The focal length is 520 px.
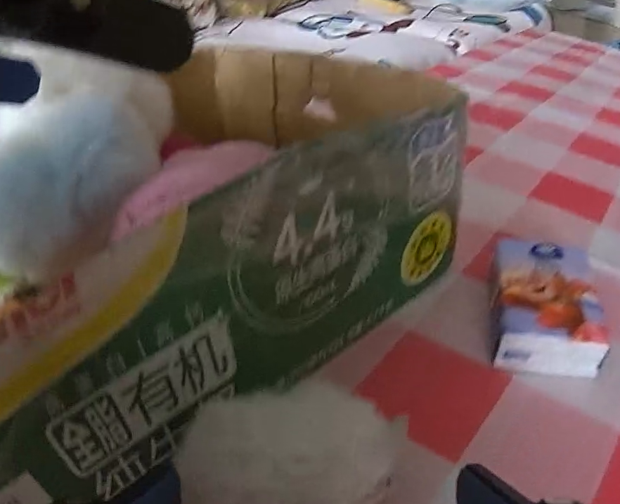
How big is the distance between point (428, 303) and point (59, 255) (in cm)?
17.1

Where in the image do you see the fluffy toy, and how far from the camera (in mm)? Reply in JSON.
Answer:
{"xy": [55, 188], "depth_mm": 162}

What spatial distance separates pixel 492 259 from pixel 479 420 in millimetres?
113

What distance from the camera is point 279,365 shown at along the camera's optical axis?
7.96 inches

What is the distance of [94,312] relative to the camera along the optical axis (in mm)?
135

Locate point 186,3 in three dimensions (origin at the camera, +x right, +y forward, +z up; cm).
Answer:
(-28.2, 110.6, 58.9)

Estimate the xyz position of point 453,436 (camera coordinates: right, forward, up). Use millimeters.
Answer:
(57, 191, -71)

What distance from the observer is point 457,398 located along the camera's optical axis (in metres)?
0.206

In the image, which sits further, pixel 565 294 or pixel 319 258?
pixel 565 294

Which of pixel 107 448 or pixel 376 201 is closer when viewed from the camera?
pixel 107 448

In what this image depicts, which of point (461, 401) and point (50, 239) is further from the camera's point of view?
point (461, 401)

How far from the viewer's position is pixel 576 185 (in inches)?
13.78

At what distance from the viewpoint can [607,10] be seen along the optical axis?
357.1 centimetres

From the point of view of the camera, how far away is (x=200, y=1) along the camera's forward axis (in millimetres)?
1152

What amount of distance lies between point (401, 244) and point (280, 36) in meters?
1.039

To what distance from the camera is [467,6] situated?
4.513 feet

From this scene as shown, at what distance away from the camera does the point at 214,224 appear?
152 millimetres

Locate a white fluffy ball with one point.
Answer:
(287, 476)

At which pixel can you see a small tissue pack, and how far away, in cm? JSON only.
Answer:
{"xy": [549, 308], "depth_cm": 21.1}
